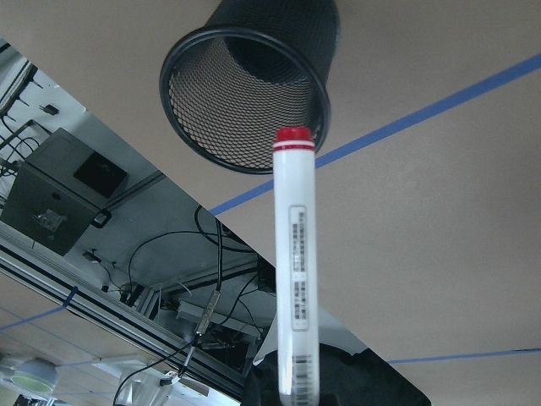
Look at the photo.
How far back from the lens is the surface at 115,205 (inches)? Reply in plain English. From the lens, the surface at 115,205 is about 68.9 in away.
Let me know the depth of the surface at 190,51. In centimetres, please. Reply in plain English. The distance from the camera to the surface at 190,51 is 20.1 cm.
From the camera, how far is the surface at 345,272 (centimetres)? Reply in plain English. The range from the camera to the surface at 345,272 is 47.0 cm.
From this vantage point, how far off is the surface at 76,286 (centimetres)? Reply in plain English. The estimated depth of the surface at 76,286 from the camera is 86.9 cm.
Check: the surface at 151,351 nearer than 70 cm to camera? no
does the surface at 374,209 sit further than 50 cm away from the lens no
